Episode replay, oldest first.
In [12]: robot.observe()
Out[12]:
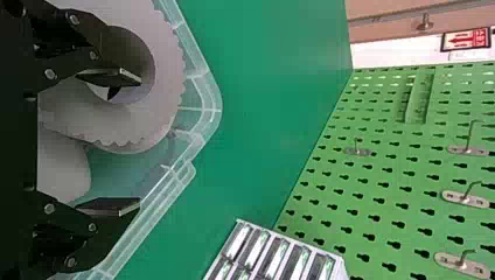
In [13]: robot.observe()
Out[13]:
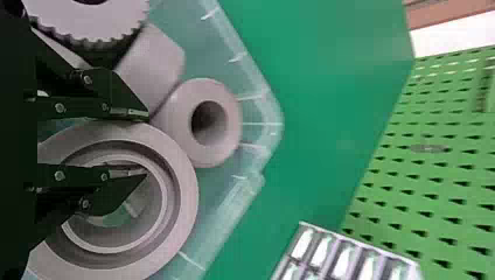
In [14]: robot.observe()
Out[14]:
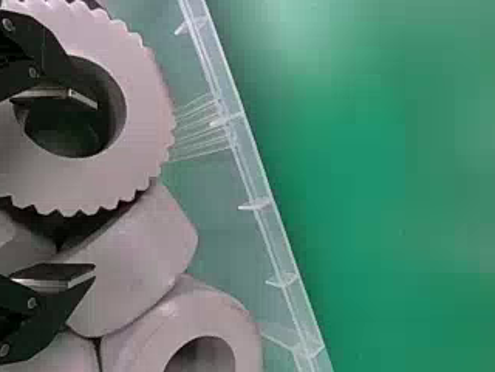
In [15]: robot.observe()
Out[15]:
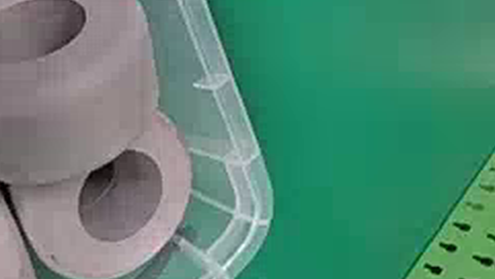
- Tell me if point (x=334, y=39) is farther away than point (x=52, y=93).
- Yes
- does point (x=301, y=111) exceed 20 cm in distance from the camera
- Yes
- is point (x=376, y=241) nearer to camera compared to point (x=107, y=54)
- No
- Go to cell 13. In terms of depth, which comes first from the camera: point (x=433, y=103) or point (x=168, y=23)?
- Depth-wise, of point (x=433, y=103) and point (x=168, y=23), the nearer is point (x=168, y=23).
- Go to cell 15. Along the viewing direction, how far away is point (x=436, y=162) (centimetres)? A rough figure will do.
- Point (x=436, y=162) sits 74 cm from the camera.
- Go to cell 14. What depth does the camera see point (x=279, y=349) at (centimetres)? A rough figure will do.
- The distance from the camera to point (x=279, y=349) comes out to 21 cm.
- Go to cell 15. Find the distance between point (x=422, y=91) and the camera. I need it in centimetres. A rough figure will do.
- The estimated depth of point (x=422, y=91) from the camera is 66 cm.
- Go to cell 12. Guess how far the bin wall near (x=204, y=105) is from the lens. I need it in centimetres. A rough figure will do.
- Seen from the camera, the bin wall near (x=204, y=105) lies at a depth of 26 cm.
